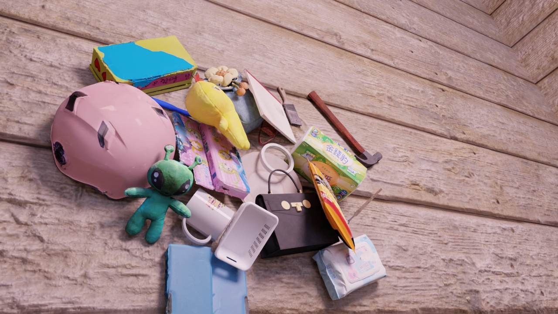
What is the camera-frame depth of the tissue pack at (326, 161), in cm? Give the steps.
Edge pixels: (296, 143), (357, 187)
Actual size across the view ≈ 20.4 cm
Size in pixels = √((357 - 296)² + (187 - 143)²) = 75 px
Focal length ≈ 400 px
Depth = focal length × actual size / size in pixels = 400 × 20.4 / 75 = 108.8 cm
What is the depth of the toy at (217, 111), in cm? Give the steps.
Edge pixels: (185, 99), (250, 144)
Actual size across the view ≈ 18.1 cm
Size in pixels = √((250 - 185)² + (144 - 99)²) = 79 px
Depth = focal length × actual size / size in pixels = 400 × 18.1 / 79 = 91.6 cm
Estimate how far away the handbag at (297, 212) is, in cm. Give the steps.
Edge pixels: (267, 240), (339, 239)
Actual size across the view ≈ 16.4 cm
Size in pixels = √((339 - 267)² + (240 - 239)²) = 72 px
Depth = focal length × actual size / size in pixels = 400 × 16.4 / 72 = 91.1 cm
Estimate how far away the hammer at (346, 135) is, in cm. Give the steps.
Edge pixels: (307, 96), (377, 162)
Actual size across the view ≈ 30.1 cm
Size in pixels = √((377 - 307)² + (162 - 96)²) = 96 px
Depth = focal length × actual size / size in pixels = 400 × 30.1 / 96 = 125.4 cm
